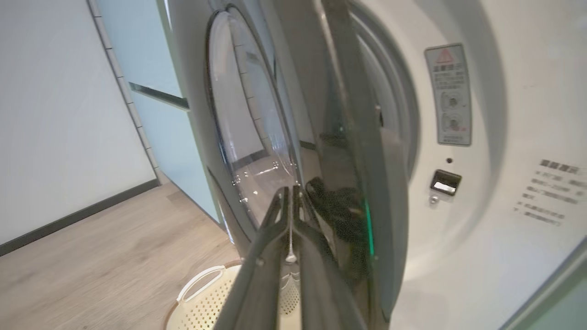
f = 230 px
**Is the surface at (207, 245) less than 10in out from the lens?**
No

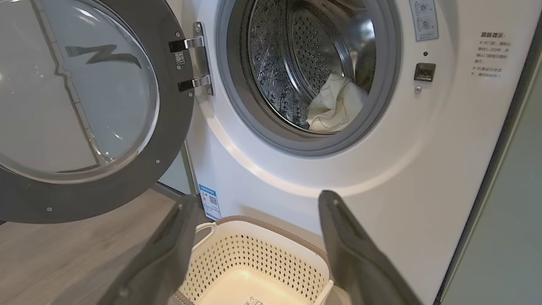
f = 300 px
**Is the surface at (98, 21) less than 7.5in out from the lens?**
No

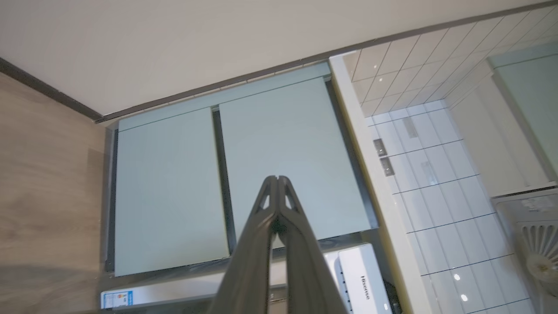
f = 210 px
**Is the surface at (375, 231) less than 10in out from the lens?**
No

